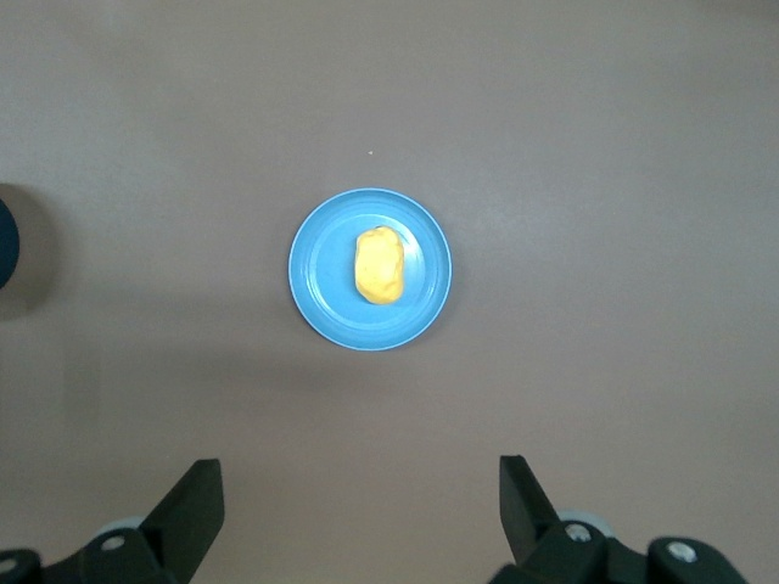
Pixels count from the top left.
the plate at (325, 295) broader than 10 cm yes
Tell me the distance from the camera to the plate at (325, 295). Somewhere near 59 cm.
